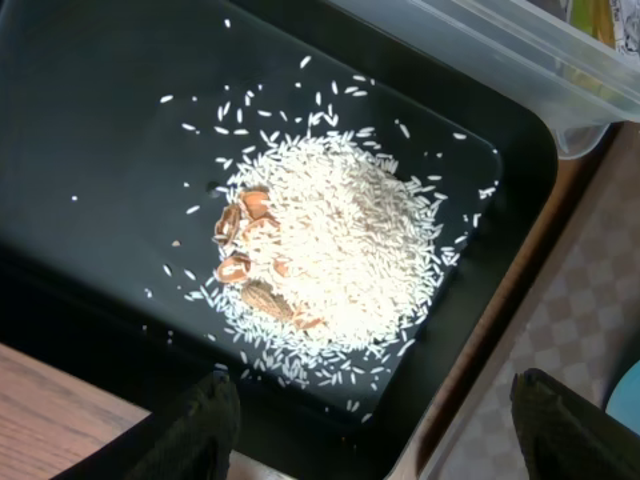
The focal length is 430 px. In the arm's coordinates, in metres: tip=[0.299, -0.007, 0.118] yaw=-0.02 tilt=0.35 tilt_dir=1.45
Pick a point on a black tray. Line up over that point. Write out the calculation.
Black tray: at (67, 132)
Going straight down, the gripper lands at: (360, 282)
Gap right in the picture ≈ -0.143 m
Gap up in the picture ≈ 0.071 m
Picture right, in the arm's axes = (cos(yaw), sin(yaw)) = (cos(-0.02), sin(-0.02)) = (1.000, -0.020)
Picture up, in the arm's axes = (-sin(yaw), cos(yaw)) = (0.020, 1.000)
Move = gap right × picture right + gap up × picture up = -0.143 × (1.000, -0.020) + 0.071 × (0.020, 1.000) = (-0.142, 0.074) m
New position = tip + move = (0.299, -0.007) + (-0.142, 0.074) = (0.157, 0.067) m
Distance to move = √((-0.142)² + 0.074²) = 0.160 m
Lined up before moving (within 0.02 m)? 0.160 ≥ 0.02, so no
